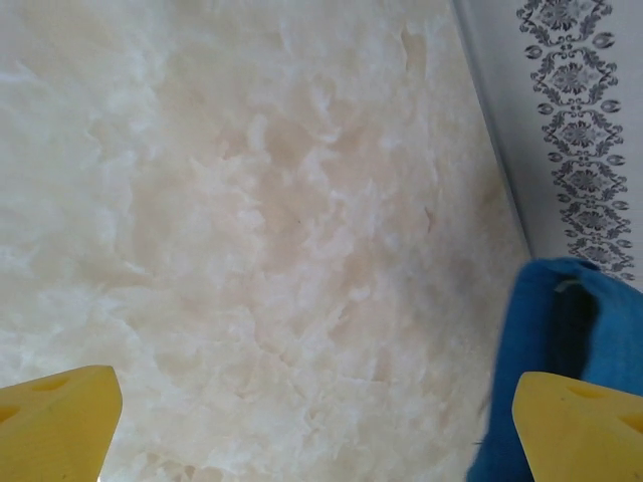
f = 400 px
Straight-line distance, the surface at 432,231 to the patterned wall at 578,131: 17 cm.
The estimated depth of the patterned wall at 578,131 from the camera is 38 cm.
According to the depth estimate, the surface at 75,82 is 21 cm from the camera.
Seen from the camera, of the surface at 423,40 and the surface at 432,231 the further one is the surface at 432,231.
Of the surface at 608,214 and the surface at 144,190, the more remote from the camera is the surface at 608,214.
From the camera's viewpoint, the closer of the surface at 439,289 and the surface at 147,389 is the surface at 147,389.
